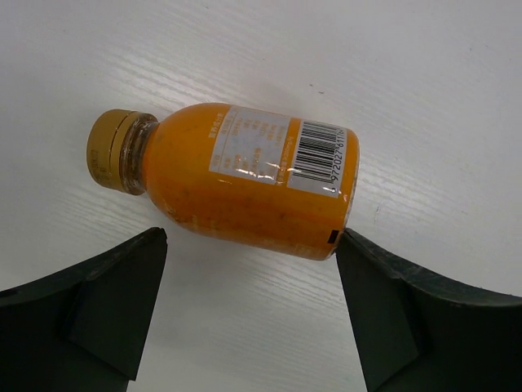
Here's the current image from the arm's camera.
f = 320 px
Is the bottle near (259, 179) inside 2 cm of the manipulator's finger tips?
A: Yes B: No
B
